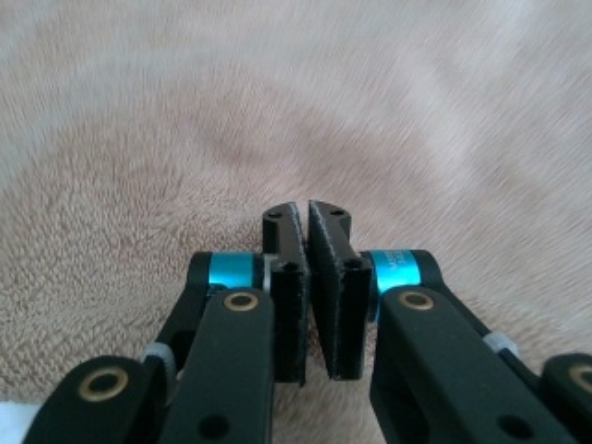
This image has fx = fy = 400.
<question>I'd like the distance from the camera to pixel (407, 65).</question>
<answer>19.7 centimetres</answer>
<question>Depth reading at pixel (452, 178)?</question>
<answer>17.0 centimetres</answer>
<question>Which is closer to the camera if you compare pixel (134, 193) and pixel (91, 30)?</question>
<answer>Pixel (134, 193)</answer>
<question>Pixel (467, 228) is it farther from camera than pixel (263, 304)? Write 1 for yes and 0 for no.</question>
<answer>1</answer>
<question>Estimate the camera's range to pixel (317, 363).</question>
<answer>10.8 centimetres</answer>
